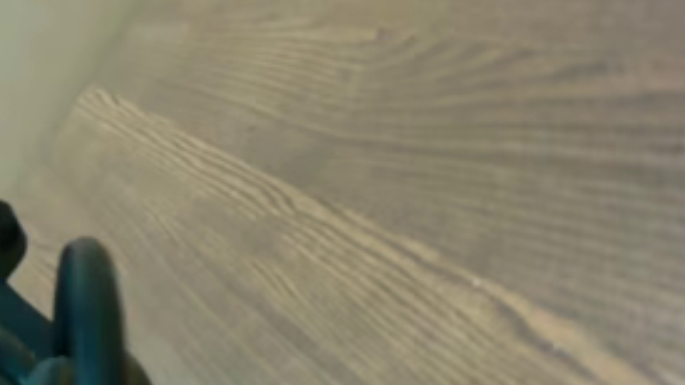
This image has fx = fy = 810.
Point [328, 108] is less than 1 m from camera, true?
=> yes
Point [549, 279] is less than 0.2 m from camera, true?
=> no
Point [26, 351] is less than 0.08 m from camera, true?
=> no
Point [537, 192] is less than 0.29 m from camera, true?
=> no
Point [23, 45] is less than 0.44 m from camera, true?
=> no
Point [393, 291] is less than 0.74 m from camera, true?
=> yes
